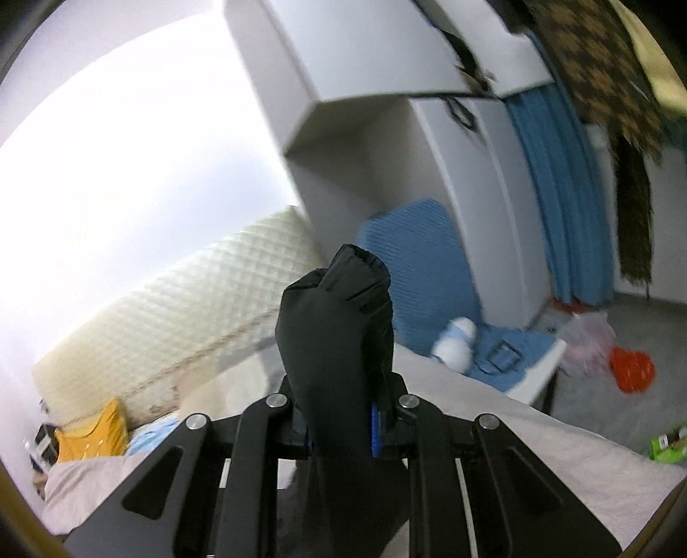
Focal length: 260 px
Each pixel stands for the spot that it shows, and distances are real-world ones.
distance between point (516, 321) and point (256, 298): 121 cm.
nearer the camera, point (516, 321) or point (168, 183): Point (168, 183).
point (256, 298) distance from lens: 100 cm.
